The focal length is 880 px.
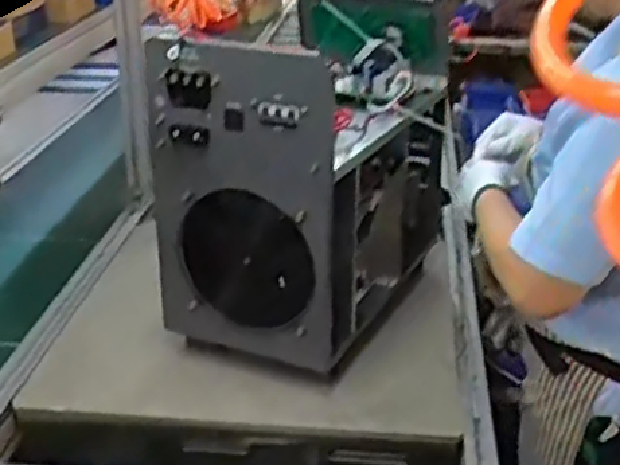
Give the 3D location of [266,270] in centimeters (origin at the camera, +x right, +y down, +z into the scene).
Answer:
(-5.7, 5.1, 116.2)

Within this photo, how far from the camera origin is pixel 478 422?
1157 mm

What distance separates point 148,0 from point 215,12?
7.87 inches

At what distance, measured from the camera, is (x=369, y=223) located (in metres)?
1.346

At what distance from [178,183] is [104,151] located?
893 millimetres

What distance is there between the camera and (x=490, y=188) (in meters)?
1.126

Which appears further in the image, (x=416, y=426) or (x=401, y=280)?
(x=401, y=280)

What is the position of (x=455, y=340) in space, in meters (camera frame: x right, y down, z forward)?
(0.220, 0.164, 1.323)

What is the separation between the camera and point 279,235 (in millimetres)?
1130

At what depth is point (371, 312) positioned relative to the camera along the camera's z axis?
136.3 cm

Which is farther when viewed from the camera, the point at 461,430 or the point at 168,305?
the point at 168,305

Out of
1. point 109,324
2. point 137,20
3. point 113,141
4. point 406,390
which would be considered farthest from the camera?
point 113,141

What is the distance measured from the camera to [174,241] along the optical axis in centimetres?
121.9

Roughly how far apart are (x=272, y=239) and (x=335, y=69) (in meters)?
0.347

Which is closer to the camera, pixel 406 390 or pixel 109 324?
pixel 406 390

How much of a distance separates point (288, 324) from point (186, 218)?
7.90 inches

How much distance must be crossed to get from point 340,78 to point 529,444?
625 mm

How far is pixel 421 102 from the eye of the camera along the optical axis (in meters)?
1.421

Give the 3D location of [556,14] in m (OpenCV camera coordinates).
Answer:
(0.068, -0.060, 0.242)

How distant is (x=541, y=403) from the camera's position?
114.7 cm

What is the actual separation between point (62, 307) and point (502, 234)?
728 millimetres

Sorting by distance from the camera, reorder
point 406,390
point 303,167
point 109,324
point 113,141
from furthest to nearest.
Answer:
point 113,141 → point 109,324 → point 406,390 → point 303,167

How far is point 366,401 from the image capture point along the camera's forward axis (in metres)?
1.197
